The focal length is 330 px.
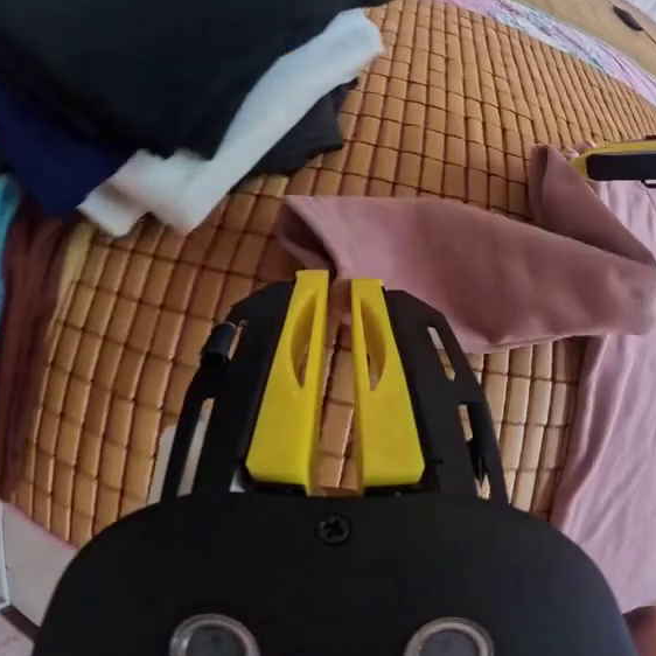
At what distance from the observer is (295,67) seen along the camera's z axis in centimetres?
23.0

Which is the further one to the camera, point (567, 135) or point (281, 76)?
point (567, 135)

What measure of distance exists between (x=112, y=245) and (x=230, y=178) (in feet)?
0.615

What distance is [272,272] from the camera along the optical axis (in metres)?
0.325

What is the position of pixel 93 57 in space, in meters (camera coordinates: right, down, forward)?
(-0.156, -0.162, 0.131)

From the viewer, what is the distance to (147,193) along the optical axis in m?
0.227

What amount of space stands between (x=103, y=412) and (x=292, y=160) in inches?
13.23

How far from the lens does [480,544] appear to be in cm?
4.9

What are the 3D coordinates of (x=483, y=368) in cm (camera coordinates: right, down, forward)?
(15.7, 4.5, 31.3)

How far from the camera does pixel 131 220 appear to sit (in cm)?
27.0

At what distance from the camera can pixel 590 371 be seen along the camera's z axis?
303mm

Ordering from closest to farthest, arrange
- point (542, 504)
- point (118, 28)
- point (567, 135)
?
1. point (118, 28)
2. point (542, 504)
3. point (567, 135)

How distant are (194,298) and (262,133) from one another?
6.77 inches

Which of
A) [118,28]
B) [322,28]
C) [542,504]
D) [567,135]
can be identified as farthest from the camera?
[567,135]

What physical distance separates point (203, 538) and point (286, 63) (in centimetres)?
31.9

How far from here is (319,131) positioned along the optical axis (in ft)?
1.016

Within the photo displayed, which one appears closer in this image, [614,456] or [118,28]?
[118,28]

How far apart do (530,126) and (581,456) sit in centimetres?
47.0

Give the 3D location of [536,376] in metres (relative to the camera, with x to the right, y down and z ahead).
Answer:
(0.225, 0.060, 0.317)

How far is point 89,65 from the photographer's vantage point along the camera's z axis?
13.3cm

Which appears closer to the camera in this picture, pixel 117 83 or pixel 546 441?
pixel 117 83

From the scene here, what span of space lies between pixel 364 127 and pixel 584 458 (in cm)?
48.0

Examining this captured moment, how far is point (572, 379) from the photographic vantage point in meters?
0.317
